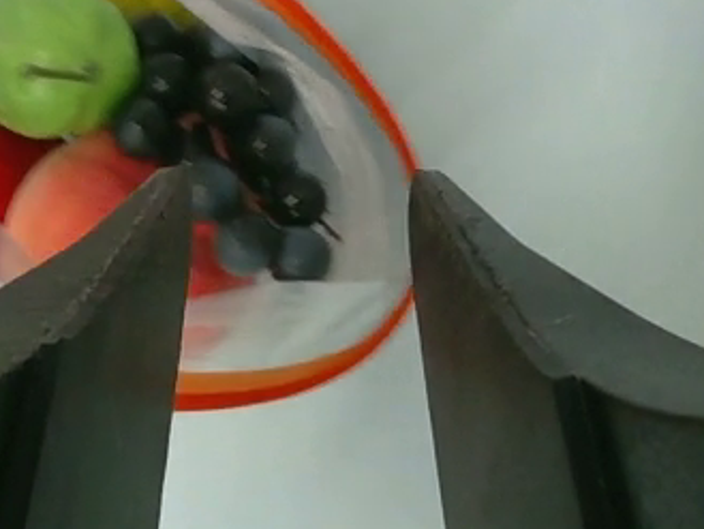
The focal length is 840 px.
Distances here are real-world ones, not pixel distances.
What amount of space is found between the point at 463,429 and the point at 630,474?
0.047m

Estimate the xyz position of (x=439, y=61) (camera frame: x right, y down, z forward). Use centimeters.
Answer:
(3.9, -9.0, 36.9)

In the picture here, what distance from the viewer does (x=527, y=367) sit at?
72 millimetres

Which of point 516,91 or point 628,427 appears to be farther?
point 516,91

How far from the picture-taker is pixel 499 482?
85 mm

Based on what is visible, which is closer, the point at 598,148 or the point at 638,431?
the point at 638,431

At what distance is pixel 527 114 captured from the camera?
358 millimetres

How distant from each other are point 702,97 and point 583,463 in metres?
0.327

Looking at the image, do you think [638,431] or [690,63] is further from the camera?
[690,63]

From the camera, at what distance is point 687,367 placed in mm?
66

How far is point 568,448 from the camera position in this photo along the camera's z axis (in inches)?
2.50

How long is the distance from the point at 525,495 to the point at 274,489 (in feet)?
0.887

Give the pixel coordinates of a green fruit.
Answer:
[41, 54]

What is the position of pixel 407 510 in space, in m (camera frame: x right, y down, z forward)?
(0.020, 0.092, 0.327)

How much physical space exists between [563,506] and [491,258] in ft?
0.121

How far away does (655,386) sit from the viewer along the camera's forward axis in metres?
0.062

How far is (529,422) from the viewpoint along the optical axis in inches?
2.86

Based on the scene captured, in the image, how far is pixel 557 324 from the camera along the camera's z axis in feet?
0.255
